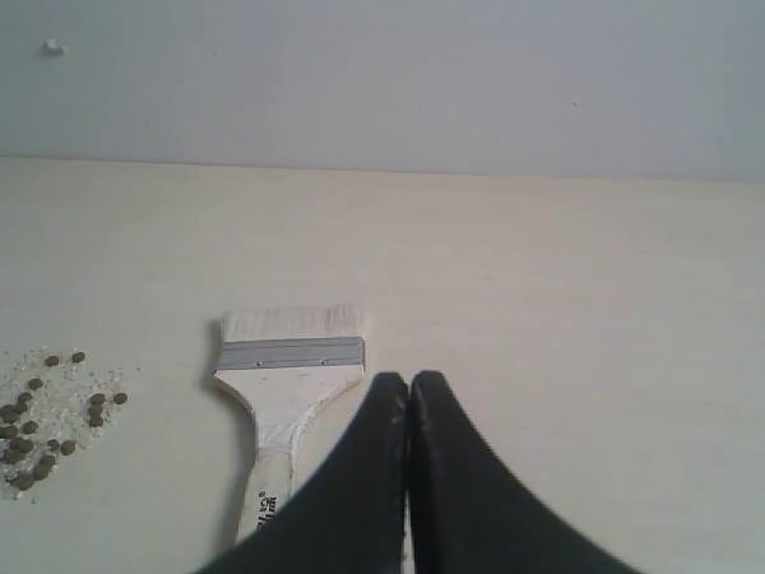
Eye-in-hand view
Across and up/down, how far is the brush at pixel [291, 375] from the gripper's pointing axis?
You'd move 0.072 m to the left and 0.148 m down.
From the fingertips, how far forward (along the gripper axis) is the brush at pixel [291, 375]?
About 0.250 m.
